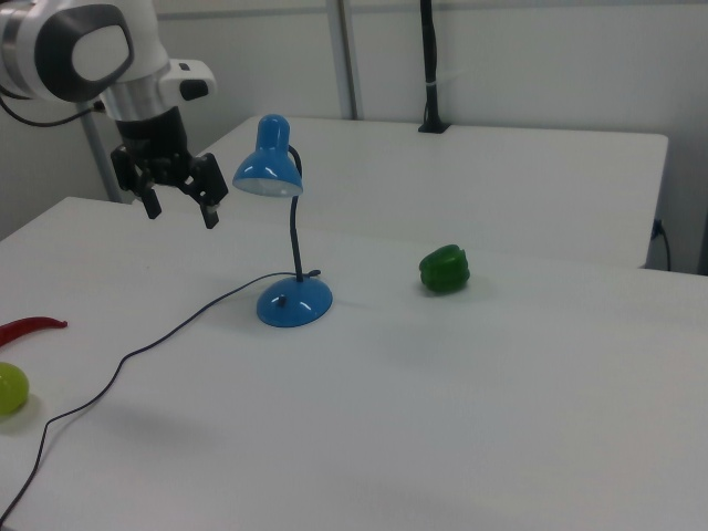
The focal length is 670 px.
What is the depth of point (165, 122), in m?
0.788
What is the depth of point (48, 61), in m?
0.633
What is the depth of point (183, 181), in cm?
84.0
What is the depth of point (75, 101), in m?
0.674
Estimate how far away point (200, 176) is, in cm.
82.4
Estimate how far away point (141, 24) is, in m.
0.716
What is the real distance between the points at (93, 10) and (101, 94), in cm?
11.7
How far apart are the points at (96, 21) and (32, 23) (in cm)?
5.8
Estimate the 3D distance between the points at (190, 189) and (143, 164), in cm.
7.1
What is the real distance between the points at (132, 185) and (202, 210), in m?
0.110
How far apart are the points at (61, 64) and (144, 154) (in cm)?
17.5
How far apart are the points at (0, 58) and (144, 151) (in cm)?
18.6
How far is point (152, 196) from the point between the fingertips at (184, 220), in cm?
5.4
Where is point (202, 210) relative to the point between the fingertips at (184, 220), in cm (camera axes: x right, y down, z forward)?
3.5, -1.0, -4.3
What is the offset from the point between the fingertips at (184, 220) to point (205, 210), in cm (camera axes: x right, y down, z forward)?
3.8, -1.0, -4.4
